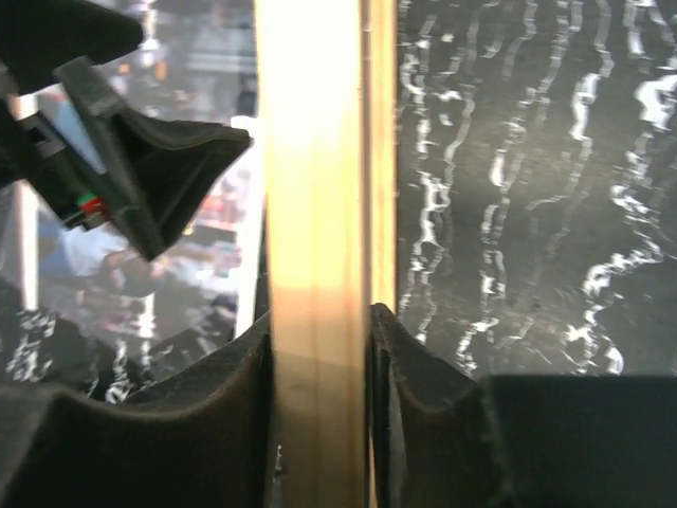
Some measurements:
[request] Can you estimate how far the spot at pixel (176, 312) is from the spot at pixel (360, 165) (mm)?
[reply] 449 mm
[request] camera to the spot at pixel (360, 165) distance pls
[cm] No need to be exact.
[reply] 10 cm
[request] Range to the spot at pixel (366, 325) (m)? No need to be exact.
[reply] 0.11 m
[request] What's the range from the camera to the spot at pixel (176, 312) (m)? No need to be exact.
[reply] 0.50 m
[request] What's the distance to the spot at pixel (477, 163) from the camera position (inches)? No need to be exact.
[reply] 16 in
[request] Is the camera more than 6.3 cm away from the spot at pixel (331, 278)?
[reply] yes
